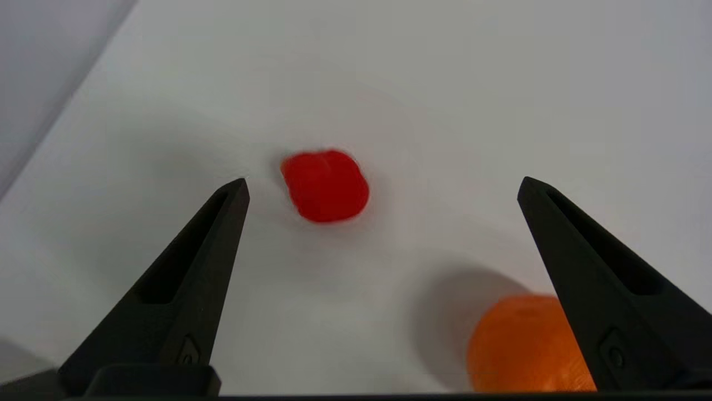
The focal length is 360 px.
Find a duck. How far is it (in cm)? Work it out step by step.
Location: (325, 185)
Endpoints: (290, 197), (362, 173)
Apparent size = √((362 - 290)² + (197 - 173)²) = 76 px
Physical size ≈ 4.7 cm
Depth = focal length · physical size / apparent size = 360 · 4.7 / 76 = 22.3 cm
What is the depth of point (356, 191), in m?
0.213
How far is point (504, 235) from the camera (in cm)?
22.0
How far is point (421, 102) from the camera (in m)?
0.241
